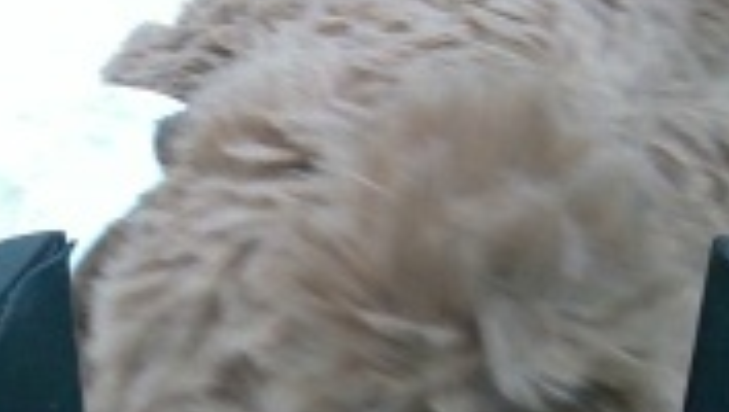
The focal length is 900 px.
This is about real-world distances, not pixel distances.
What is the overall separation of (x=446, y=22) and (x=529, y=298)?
71 millimetres

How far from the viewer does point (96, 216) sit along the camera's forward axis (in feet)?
0.663

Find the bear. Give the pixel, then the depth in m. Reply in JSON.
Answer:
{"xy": [446, 348], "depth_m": 0.139}

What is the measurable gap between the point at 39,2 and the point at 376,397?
24.4 centimetres

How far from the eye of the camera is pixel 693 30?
0.194m

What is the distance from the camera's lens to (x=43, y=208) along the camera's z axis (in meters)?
0.209

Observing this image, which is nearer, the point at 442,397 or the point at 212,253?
the point at 442,397

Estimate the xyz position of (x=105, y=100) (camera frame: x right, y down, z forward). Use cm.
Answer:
(-6.4, -2.6, 22.3)

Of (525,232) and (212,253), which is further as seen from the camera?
(212,253)

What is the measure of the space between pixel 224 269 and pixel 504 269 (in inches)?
1.96

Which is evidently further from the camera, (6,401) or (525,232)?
(525,232)

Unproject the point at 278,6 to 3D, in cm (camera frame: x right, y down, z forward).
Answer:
(-2.1, -4.8, 22.3)

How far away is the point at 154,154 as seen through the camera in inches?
8.23

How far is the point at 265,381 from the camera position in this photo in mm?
148

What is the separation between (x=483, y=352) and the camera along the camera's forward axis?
13.7 cm

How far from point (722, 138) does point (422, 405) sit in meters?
0.087

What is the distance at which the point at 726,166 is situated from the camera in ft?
0.590

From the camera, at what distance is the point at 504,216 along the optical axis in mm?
138
